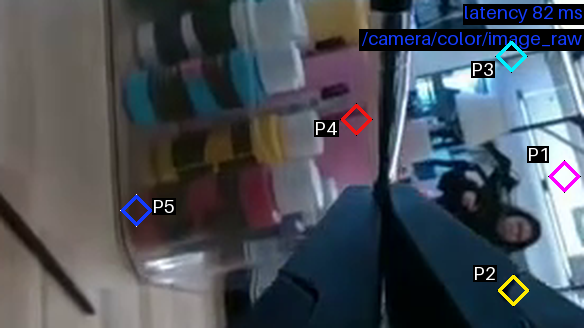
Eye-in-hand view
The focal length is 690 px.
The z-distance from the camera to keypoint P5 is 0.38 m.
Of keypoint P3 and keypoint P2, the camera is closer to keypoint P2.
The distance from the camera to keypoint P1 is 4.39 m.
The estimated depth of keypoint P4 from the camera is 0.45 m.
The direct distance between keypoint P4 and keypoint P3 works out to 4.35 m.
